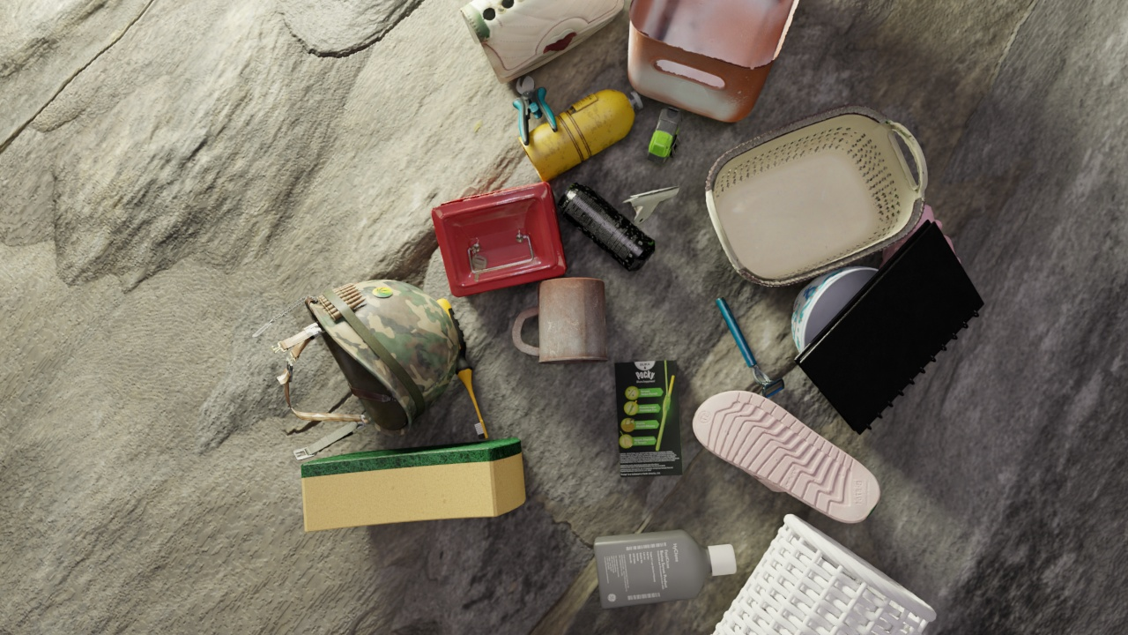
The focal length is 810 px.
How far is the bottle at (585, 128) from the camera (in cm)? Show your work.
Edges: (513, 105), (642, 105)
Real size across the line of sight ≈ 17.1 cm
Apparent size = 642 − 513 = 129 px
Distance = focal length × real size ÷ apparent size = 810 × 17.1 ÷ 129 = 107.4 cm
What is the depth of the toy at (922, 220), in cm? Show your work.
Edges: (882, 257), (954, 245)
Real size across the line of sight ≈ 9.3 cm
Apparent size = √((954 − 882)² + (257 − 245)²) = 73 px
Distance = focal length × real size ÷ apparent size = 810 × 9.3 ÷ 73 = 103.2 cm
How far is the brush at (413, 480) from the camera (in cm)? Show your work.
Edges: (303, 495), (524, 475)
Real size across the line of sight ≈ 27.2 cm
Apparent size = √((524 − 303)² + (495 − 475)²) = 222 px
Distance = focal length × real size ÷ apparent size = 810 × 27.2 ÷ 222 = 99.2 cm
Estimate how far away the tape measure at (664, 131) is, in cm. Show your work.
Edges: (674, 108), (656, 162)
Real size across the line of sight ≈ 7.6 cm
Apparent size = √((674 − 656)² + (162 − 108)²) = 57 px
Distance = focal length × real size ÷ apparent size = 810 × 7.6 ÷ 57 = 108.0 cm
